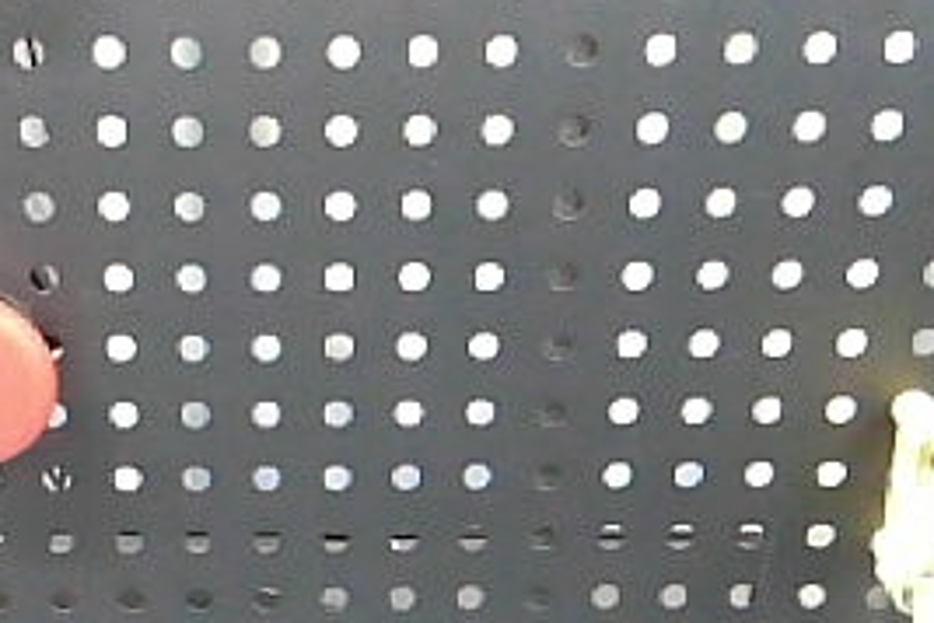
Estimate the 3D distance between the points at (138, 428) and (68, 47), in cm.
8.4
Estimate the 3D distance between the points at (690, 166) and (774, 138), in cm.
1.8
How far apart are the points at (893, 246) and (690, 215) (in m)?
0.045
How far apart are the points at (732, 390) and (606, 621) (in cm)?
6.2
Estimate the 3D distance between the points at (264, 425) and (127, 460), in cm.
3.2
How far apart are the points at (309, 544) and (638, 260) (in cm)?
9.6
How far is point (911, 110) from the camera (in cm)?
35.2
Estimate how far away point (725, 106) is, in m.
0.350
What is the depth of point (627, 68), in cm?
34.7
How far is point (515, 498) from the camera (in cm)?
38.9
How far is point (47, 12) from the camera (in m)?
0.342
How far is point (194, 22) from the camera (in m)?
0.343
